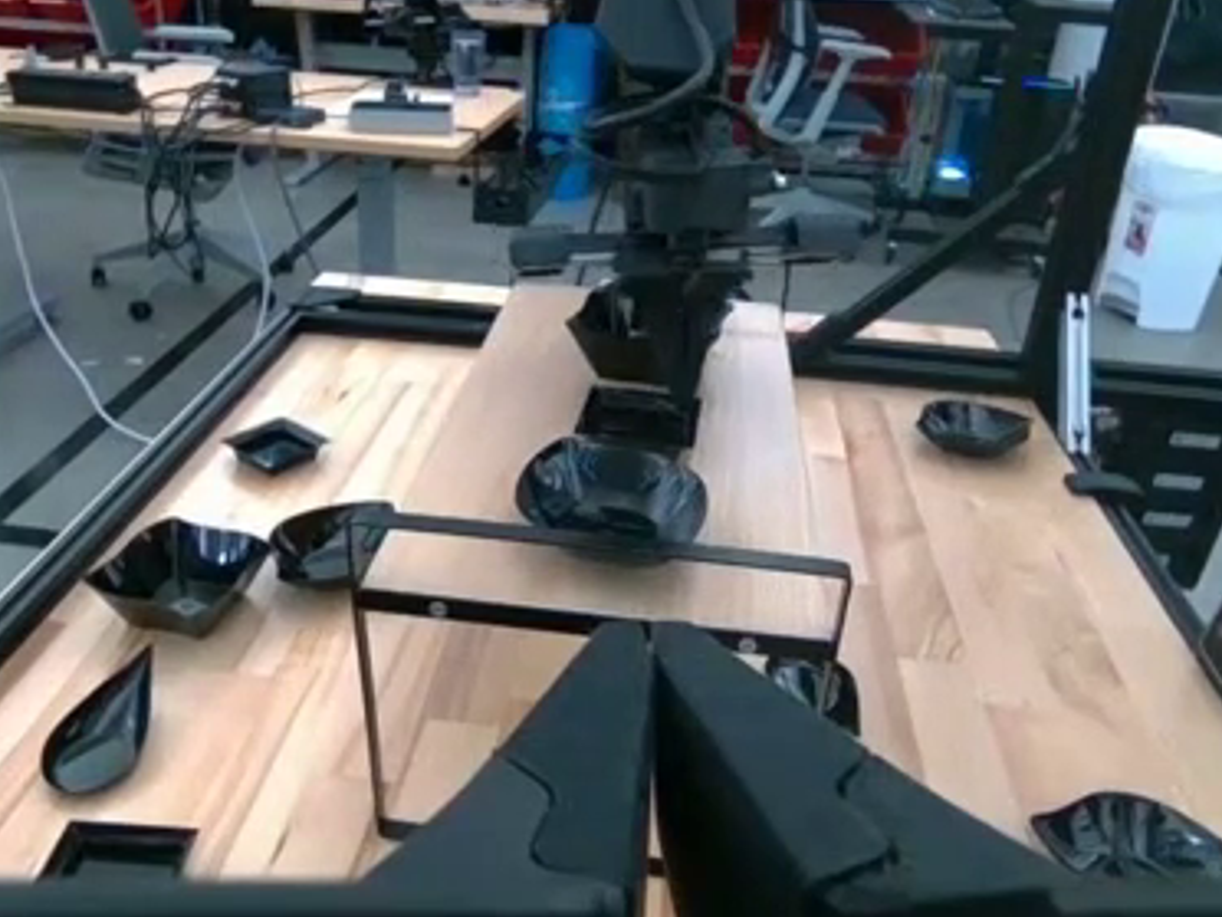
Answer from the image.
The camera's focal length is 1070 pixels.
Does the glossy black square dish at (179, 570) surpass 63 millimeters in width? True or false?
True.
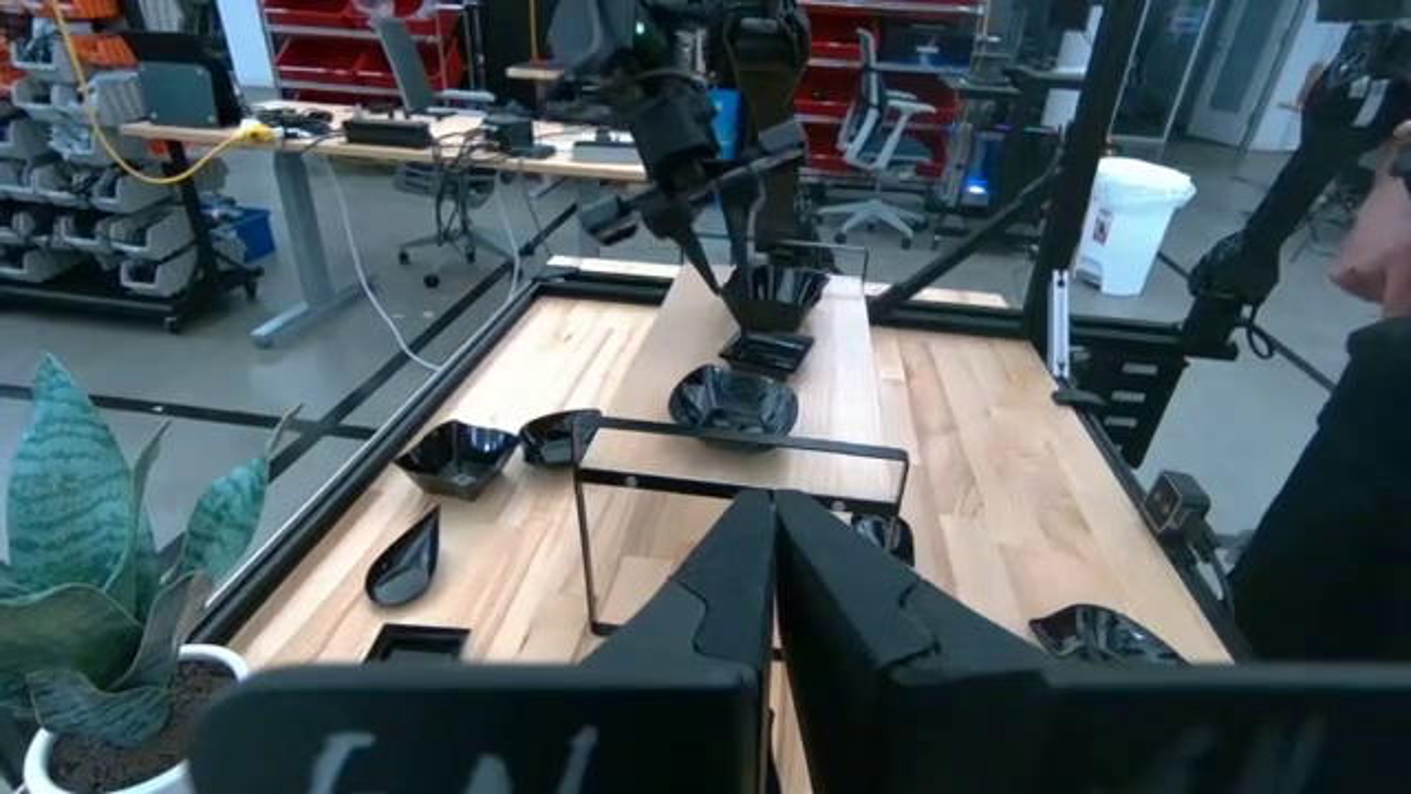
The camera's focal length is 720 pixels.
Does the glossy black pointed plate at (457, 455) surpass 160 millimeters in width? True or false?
False.
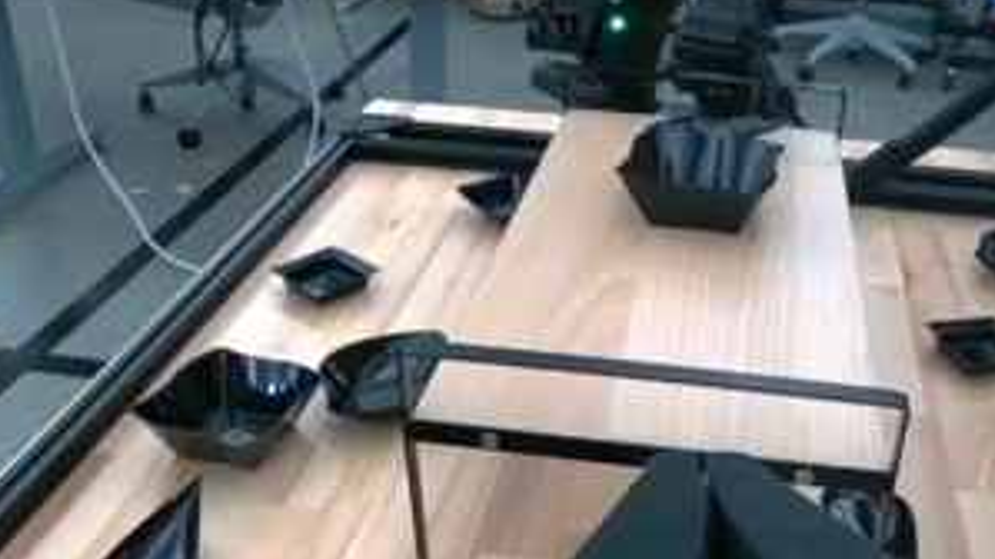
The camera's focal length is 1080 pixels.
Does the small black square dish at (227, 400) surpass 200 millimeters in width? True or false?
False.
